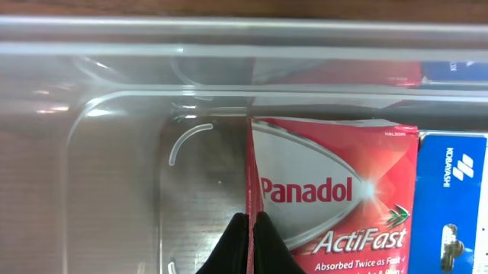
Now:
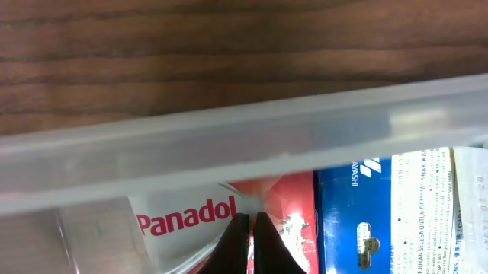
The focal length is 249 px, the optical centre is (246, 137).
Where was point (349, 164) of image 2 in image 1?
[443, 165]
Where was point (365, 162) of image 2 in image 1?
[458, 165]
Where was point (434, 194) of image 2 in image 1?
out of view
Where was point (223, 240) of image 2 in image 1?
on the gripper
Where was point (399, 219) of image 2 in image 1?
[483, 229]
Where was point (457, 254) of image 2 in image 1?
out of view
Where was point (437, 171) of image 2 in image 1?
out of view
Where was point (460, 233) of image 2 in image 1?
out of view
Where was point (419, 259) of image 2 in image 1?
out of view
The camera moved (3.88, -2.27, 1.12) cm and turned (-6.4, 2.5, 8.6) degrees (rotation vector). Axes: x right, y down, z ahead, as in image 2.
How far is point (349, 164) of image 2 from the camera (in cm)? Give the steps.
Same point in image 1: (443, 165)
Lens distortion: small
Without the rotation = (443, 165) rotated by (6.4, -2.5, -8.6) degrees = (426, 109)
Disparity in x = 426 - 349 = 77 px
Pixels from centre = 426 - 246 = 180 px
Depth = (focal length · move right - pixels from centre · move ahead) / disparity = (249 · 3.88 - 180 · 1.12) / 77 = (966.12 - 201.6) / 77 = 764.52 / 77 = 9.9 cm
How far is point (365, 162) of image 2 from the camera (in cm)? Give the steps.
Same point in image 1: (458, 165)
Lens distortion: small
Without the rotation = (458, 165) rotated by (6.4, -2.5, -8.6) degrees = (440, 107)
Disparity in x = 440 - 365 = 75 px
Pixels from centre = 440 - 246 = 194 px
Depth = (focal length · move right - pixels from centre · move ahead) / disparity = (249 · 3.88 - 194 · 1.12) / 75 = (966.12 - 217.28) / 75 = 748.84 / 75 = 10.0 cm
